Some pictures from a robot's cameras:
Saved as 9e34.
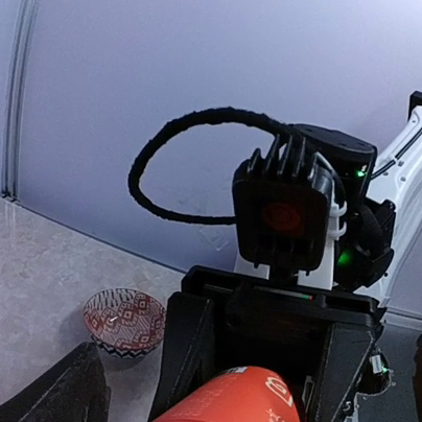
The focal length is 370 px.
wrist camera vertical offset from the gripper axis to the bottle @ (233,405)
1.4 cm down

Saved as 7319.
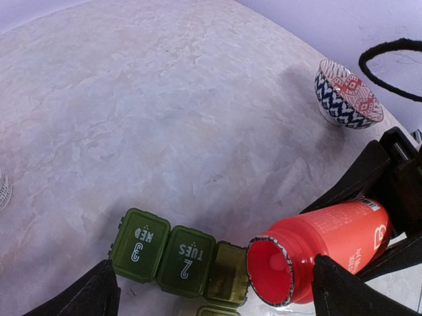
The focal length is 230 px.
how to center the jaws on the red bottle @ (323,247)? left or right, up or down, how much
5.3 cm right / 0.6 cm up

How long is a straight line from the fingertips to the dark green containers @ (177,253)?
3.9 cm

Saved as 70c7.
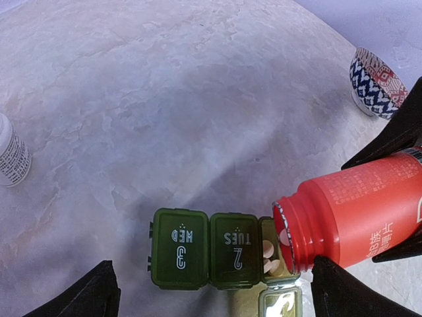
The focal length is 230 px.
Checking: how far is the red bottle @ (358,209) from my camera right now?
8.6 cm

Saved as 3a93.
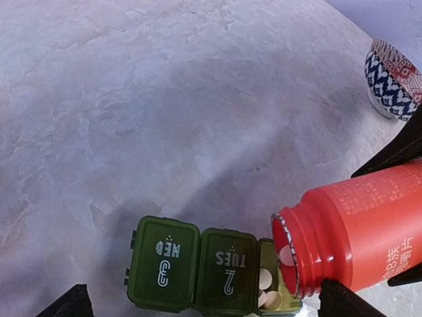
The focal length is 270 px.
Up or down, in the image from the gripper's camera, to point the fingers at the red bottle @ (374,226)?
up

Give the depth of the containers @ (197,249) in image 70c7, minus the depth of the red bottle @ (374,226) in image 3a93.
2.5 cm

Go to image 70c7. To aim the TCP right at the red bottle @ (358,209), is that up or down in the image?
up

